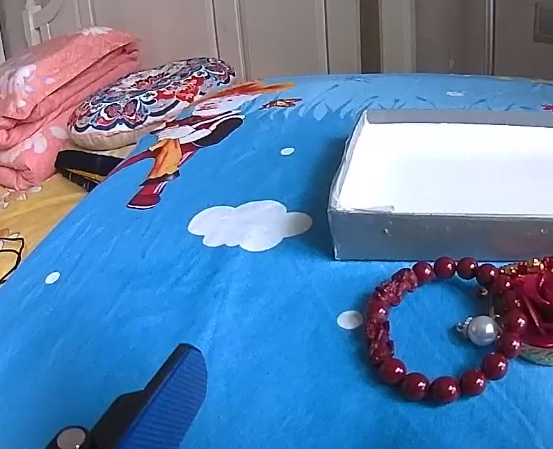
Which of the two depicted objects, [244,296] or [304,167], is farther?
[304,167]

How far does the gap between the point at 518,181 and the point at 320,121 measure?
0.740 ft

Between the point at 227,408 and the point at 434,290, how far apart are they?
118 millimetres

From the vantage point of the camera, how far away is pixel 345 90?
51.2cm

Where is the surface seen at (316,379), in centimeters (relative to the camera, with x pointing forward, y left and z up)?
(17.7, -1.5, -6.7)

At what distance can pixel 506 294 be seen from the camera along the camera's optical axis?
172 millimetres

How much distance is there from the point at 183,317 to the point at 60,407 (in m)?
0.085

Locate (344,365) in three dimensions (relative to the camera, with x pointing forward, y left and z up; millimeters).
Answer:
(180, -28, -62)

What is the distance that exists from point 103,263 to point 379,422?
0.213 meters

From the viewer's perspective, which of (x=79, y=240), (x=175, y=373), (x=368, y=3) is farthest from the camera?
(x=368, y=3)

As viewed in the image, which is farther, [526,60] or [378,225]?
[526,60]

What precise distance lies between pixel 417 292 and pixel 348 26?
0.830 m

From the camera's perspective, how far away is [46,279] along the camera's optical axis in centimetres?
28.1

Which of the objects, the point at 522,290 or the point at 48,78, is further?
the point at 48,78

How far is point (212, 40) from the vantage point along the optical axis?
1074mm

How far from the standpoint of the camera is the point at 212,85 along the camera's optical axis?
782mm

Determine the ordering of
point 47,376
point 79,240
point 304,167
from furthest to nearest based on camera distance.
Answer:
1. point 304,167
2. point 79,240
3. point 47,376

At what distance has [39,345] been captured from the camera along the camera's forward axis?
224 millimetres

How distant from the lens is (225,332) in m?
0.211

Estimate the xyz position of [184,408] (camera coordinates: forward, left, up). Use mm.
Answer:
(102, 26, -46)

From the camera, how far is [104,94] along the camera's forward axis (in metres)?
0.803

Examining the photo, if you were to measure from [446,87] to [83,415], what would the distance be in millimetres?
517

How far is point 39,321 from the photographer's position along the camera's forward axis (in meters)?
0.242
